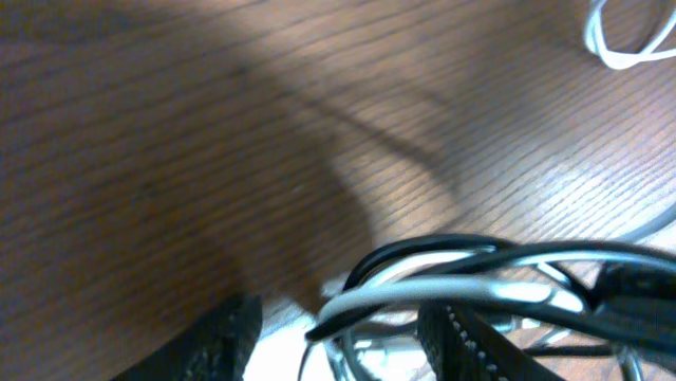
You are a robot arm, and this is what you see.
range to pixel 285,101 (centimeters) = 9.8
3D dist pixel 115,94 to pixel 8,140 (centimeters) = 2.3
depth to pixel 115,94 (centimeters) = 8.2
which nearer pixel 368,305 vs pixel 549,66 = pixel 368,305
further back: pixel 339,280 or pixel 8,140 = pixel 339,280
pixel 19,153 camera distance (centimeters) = 7.6
